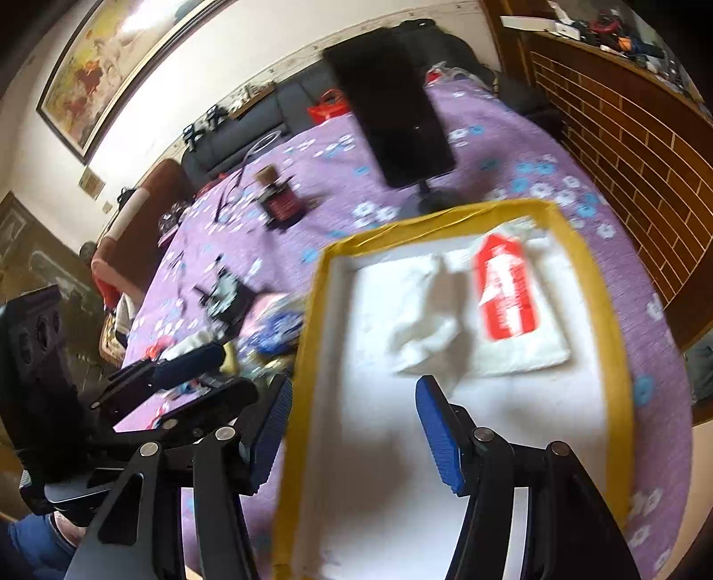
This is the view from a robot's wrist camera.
pixel x=292, y=178 vs pixel x=333, y=72 farther:
pixel x=292, y=178
pixel x=224, y=260 vs pixel x=377, y=482 farther:
pixel x=224, y=260
pixel x=191, y=104 distance from viewpoint (centimetres):
119.1
distance camera to pixel x=189, y=182 (centimetres):
147.1
depth to pixel x=430, y=244 (centimetres):
24.7
real distance pixel x=333, y=72 to pixel x=224, y=260 (centimetres):
35.4
3D dist pixel x=430, y=244 to pixel x=191, y=104 (centimetres):
194.6
